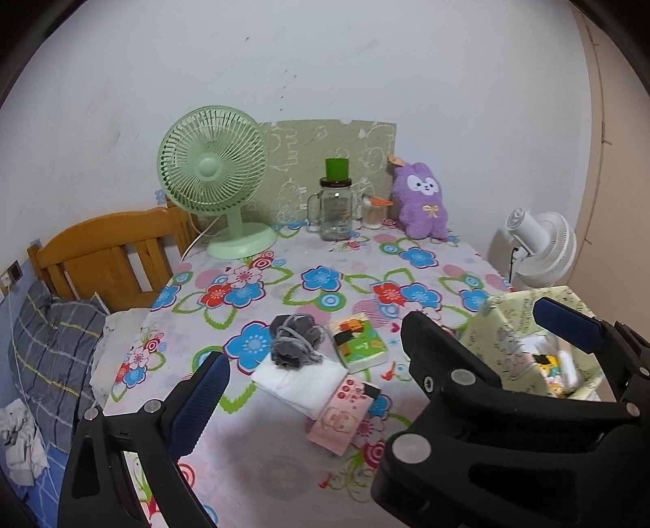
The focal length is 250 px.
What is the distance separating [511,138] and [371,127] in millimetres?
521

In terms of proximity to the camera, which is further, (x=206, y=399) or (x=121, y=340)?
(x=121, y=340)

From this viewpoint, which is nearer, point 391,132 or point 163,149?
point 163,149

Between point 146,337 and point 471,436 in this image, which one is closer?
point 471,436

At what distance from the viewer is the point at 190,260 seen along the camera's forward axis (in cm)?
51.8

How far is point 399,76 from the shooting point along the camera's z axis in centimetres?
47.2

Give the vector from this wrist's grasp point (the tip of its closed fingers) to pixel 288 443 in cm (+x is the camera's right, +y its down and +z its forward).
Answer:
(-3.8, 12.2, 7.9)

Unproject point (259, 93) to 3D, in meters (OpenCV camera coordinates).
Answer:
(-0.169, -0.472, 0.471)

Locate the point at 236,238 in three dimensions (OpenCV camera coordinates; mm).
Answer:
(-212, -106, 550)

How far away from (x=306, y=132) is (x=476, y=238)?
0.676 meters

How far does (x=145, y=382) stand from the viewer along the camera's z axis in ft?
0.824

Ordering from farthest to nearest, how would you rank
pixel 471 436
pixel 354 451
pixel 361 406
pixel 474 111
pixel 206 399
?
pixel 474 111
pixel 361 406
pixel 354 451
pixel 206 399
pixel 471 436

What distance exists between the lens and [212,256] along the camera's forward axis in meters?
0.528

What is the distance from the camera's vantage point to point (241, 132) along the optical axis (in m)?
0.353

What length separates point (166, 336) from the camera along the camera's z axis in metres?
0.322

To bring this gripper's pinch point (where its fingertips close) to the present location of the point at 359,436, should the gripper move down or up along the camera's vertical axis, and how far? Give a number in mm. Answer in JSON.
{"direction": "down", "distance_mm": 117}

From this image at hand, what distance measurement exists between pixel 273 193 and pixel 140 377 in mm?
541

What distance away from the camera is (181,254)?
0.636m

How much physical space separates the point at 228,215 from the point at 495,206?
0.857 meters

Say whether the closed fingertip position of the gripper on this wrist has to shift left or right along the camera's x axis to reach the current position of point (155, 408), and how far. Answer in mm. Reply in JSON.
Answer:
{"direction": "left", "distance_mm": 59}

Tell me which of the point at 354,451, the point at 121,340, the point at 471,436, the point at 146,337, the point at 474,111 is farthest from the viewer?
the point at 474,111

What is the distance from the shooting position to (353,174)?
0.628 meters

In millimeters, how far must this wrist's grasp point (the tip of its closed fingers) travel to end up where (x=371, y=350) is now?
164

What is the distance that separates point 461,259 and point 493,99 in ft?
1.906

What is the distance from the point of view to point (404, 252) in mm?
527

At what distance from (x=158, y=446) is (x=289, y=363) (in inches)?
7.92

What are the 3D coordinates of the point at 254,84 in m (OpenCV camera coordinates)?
(-0.181, -0.495, 0.453)
